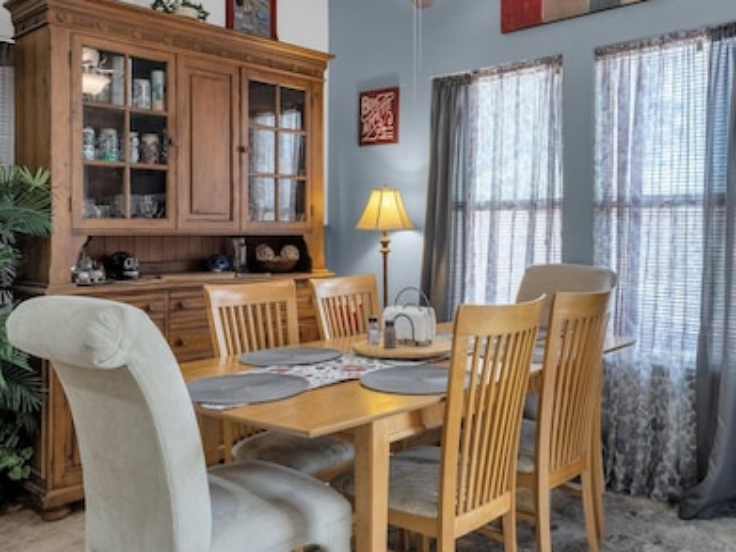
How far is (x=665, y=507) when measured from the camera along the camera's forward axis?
10.0ft

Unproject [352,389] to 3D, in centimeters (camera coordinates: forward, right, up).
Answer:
(208, -4, -32)

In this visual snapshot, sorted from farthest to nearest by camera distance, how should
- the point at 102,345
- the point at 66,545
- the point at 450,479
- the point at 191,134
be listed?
1. the point at 191,134
2. the point at 66,545
3. the point at 450,479
4. the point at 102,345

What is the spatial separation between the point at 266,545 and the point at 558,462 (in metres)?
1.05

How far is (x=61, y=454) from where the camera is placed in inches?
126

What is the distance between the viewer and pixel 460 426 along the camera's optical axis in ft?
6.44

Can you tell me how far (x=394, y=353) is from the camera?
2495 mm

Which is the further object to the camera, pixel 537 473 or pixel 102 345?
pixel 537 473

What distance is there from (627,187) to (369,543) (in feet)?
6.93

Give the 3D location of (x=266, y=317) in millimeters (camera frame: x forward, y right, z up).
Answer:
(2949, -397, -162)

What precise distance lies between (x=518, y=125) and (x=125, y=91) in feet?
6.42

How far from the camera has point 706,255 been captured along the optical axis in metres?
2.92

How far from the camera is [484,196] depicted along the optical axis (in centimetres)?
385

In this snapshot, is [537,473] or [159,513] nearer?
[159,513]

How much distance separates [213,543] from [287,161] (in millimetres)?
2736

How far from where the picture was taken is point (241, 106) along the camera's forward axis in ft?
12.8

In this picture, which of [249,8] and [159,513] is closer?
[159,513]

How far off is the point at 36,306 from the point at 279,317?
133 centimetres

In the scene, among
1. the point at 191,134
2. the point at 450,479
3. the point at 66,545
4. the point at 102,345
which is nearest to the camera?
the point at 102,345

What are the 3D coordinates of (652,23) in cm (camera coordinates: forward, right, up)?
(311, 132, 117)

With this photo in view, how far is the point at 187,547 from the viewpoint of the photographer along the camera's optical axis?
1.67 metres

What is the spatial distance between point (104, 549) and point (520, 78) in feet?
9.40

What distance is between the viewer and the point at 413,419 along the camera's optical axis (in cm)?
197
